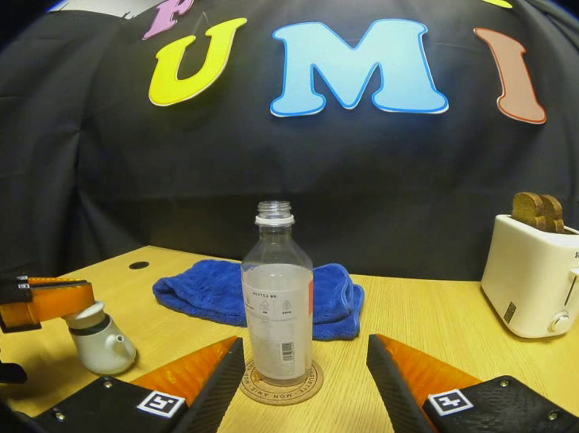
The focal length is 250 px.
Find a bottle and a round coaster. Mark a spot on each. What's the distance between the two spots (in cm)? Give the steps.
Bottle: pixel (276, 267), depth ≈ 19.4 cm
Round coaster: pixel (269, 394), depth ≈ 20.7 cm
Gap across the image ≈ 15.6 cm
Depth gap = 20.7 − 19.4 = 1.3 cm
Distance = √(gap across the image² + depth gap²) = √(15.6² + 1.3²) = 15.7 cm
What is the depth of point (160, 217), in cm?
69.4
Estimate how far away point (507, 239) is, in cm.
30.5
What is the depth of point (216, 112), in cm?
54.3
